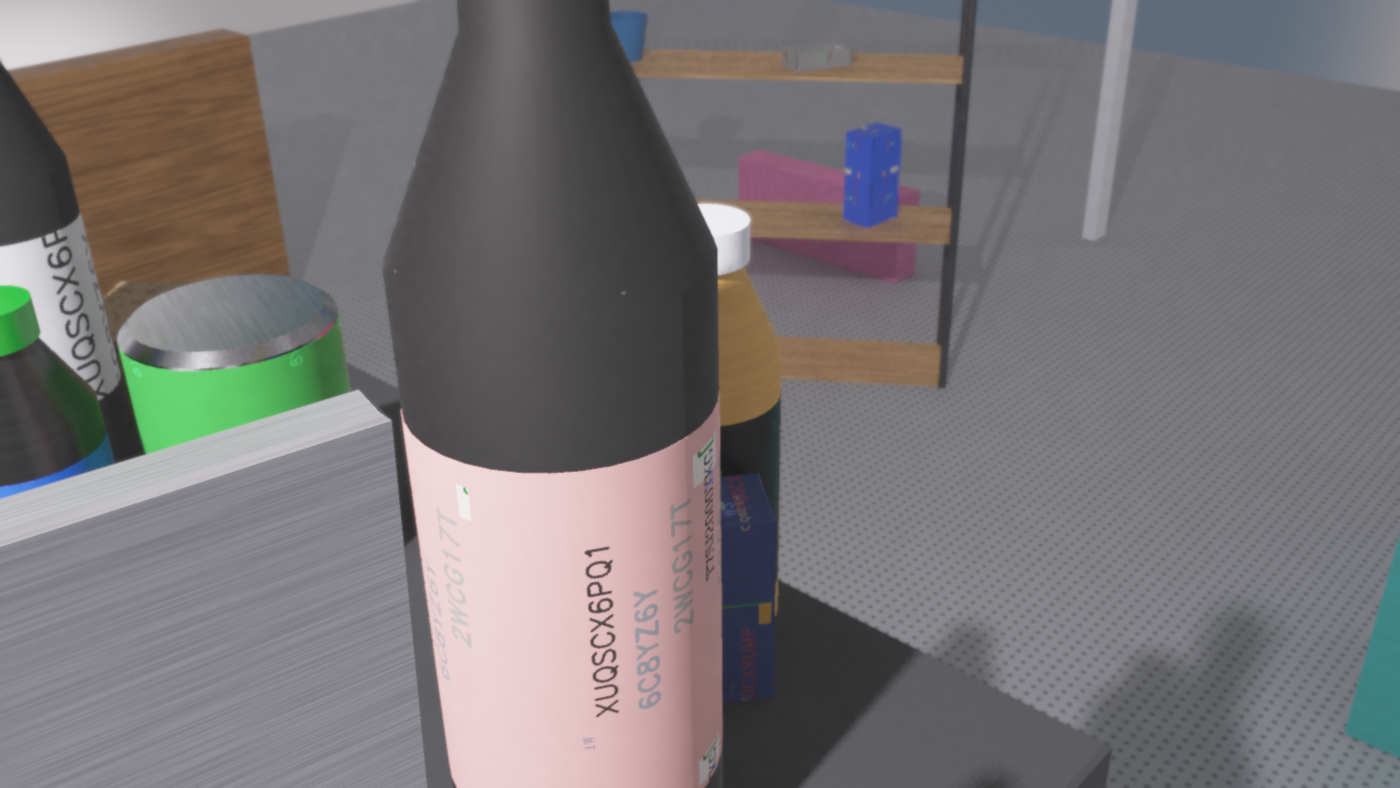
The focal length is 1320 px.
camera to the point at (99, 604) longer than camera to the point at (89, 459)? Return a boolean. false
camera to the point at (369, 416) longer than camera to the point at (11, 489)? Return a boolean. false
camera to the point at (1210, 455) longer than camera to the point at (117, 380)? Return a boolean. true
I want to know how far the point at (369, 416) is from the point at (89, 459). 32.6 cm
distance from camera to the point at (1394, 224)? 322.0 cm
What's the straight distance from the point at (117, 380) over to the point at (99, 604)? 46.1 cm
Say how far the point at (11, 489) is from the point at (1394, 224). 342.3 cm
